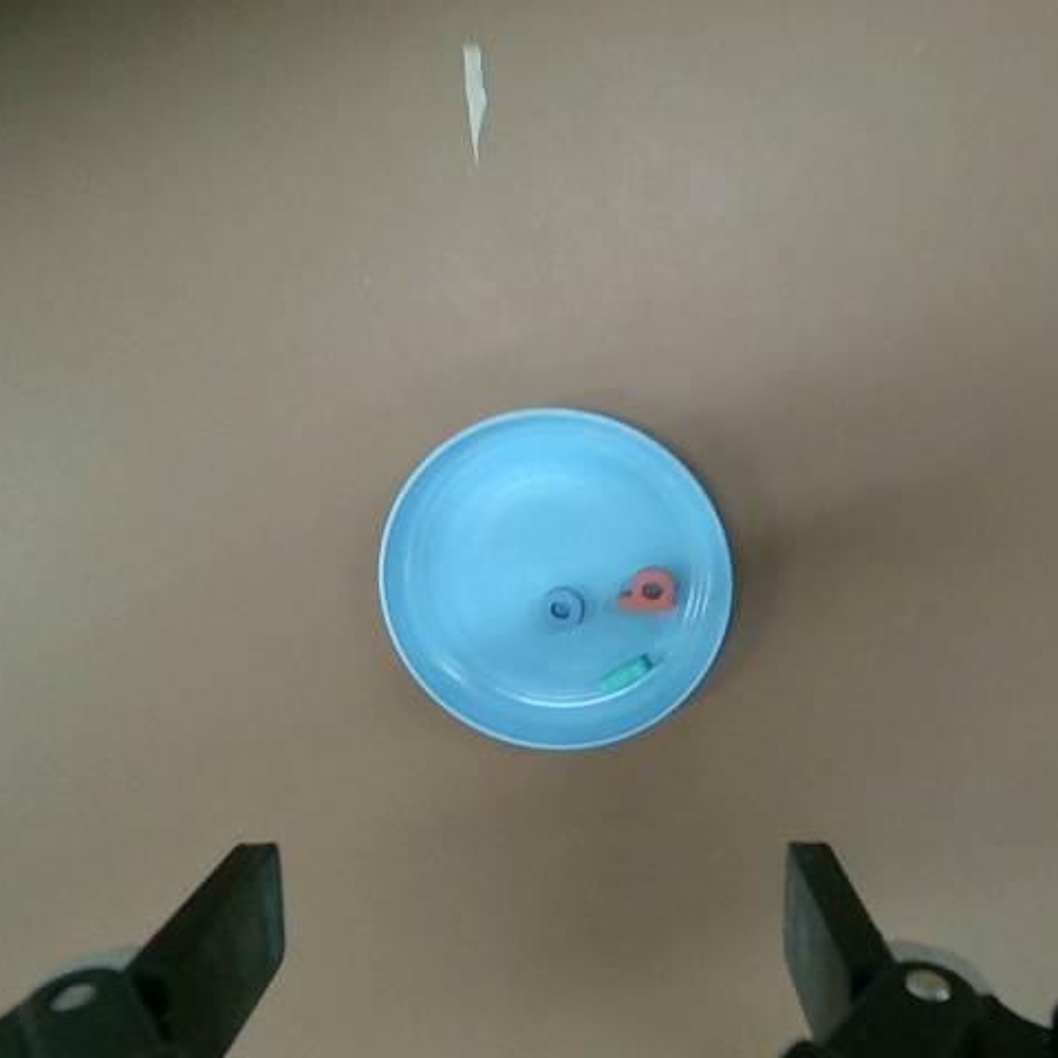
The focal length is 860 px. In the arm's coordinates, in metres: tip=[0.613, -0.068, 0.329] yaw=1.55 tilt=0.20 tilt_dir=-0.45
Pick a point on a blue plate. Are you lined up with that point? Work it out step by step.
Blue plate: at (527, 534)
Spot straight below the gripper: (620, 495)
Gap right in the picture ≈ -0.054 m
Gap up in the picture ≈ -0.023 m
Picture right, in the arm's axes = (cos(yaw), sin(yaw)) = (cos(1.55), sin(1.55)) = (0.021, 1.000)
Picture up, in the arm's axes = (-sin(yaw), cos(yaw)) = (-1.000, 0.021)
Move = gap right × picture right + gap up × picture up = -0.054 × (0.021, 1.000) + (-0.023) × (-1.000, 0.021) = (0.022, -0.054) m
Goal = tip + move = (0.613, -0.068) + (0.022, -0.054) = (0.635, -0.122) m
Length of the move = √(0.022² + (-0.054)²) = 0.058 m
Lined up (within 0.02 m)? 0.058 ≥ 0.02, so no
